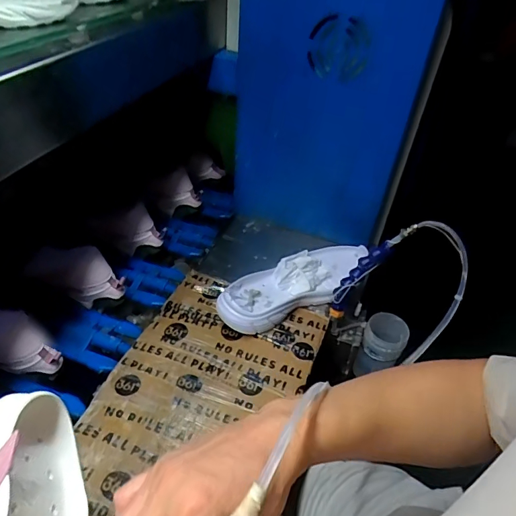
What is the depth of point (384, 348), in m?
0.715
